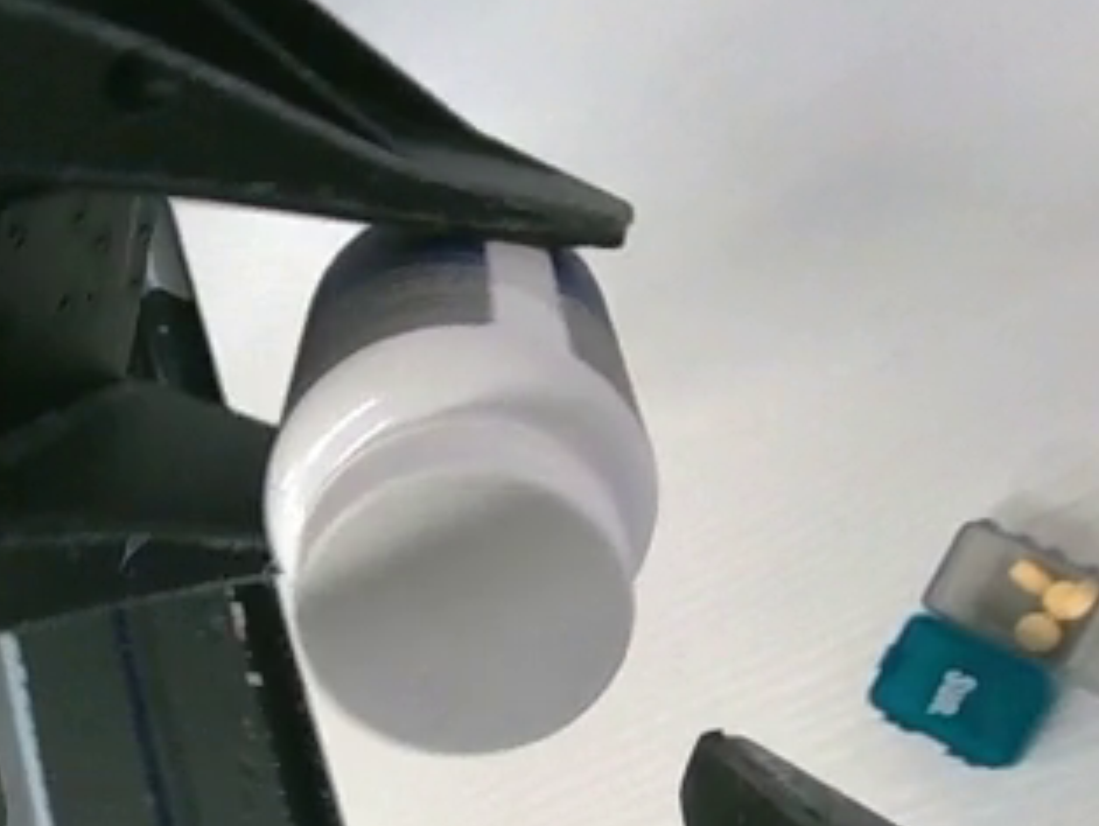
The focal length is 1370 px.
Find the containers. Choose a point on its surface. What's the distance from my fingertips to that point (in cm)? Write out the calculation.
Where the fingertips would meet: at (340, 765), depth ≈ 14.9 cm
Containers: at (985, 656), depth ≈ 34.7 cm
Ahead = object depth − fingertip depth = 34.7 − 14.9 = 19.8 cm
Right of the fingertips ≈ 16.3 cm
Down from the fingertips ≈ -0.5 cm
Total distance = √(ahead² + right² + down²) = √(19.8² + 16.3² + (-0.5)²) = 25.7 cm
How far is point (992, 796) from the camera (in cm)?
36.2
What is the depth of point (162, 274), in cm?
56.9
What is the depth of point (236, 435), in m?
0.240
